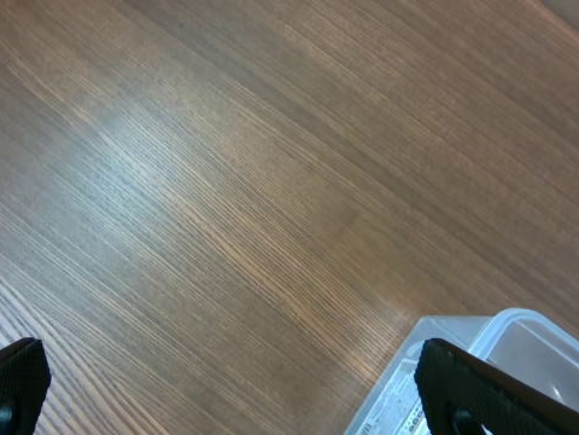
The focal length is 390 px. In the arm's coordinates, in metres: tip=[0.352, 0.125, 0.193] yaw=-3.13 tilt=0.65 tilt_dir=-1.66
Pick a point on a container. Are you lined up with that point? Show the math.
Container: at (571, 370)
Spot straight below the gripper: (213, 313)
Offset right in the image: about 0.292 m
Offset up in the image: about -0.044 m
Image right, in the arm's axes = (cos(yaw), sin(yaw)) = (cos(-3.13), sin(-3.13)) = (-1.000, -0.012)
Image up, in the arm's axes = (-sin(yaw), cos(yaw)) = (0.012, -1.000)
Move = offset right * image right + offset up * image up = 0.292 * (-1.000, -0.012) + (-0.044) * (0.012, -1.000) = (-0.293, 0.040) m
New position = tip + move = (0.352, 0.125) + (-0.293, 0.040) = (0.059, 0.165) m
Length of the move = sqrt((-0.293)^2 + 0.040^2) = 0.296 m
Lined up (within 0.02 m)? 0.296 >= 0.02, so no
